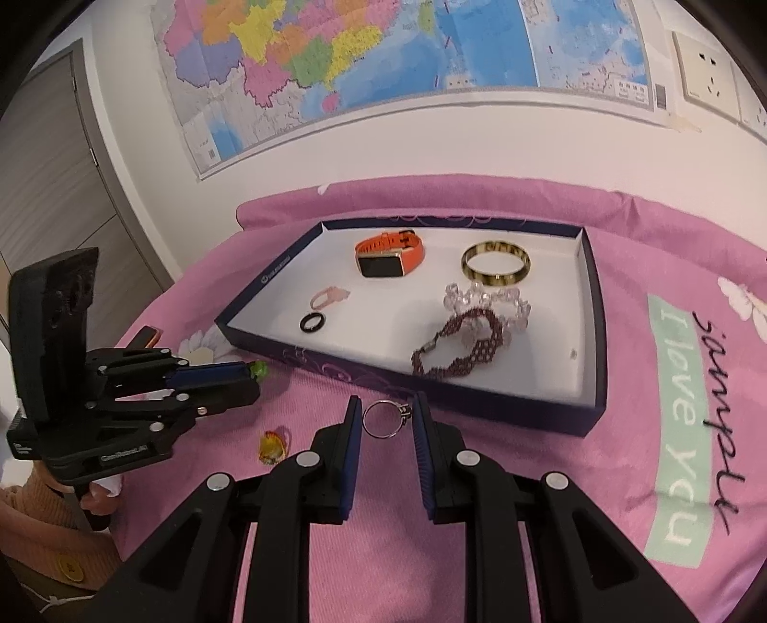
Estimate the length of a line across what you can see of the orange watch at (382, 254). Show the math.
Real span: about 6.3 cm
Edge pixels: (356, 258), (424, 250)
Span in the image = sqrt((424 - 356)^2 + (258 - 250)^2) = 68 px
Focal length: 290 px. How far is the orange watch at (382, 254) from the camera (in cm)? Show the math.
Distance from the camera = focal length * real span / span in the image = 290 * 6.3 / 68 = 26.9 cm
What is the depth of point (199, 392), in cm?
14.1
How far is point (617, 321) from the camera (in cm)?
16.8
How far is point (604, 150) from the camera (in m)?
0.20
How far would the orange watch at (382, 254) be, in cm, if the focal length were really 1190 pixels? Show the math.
Distance from the camera = focal length * real span / span in the image = 1190 * 6.3 / 68 = 110.2 cm
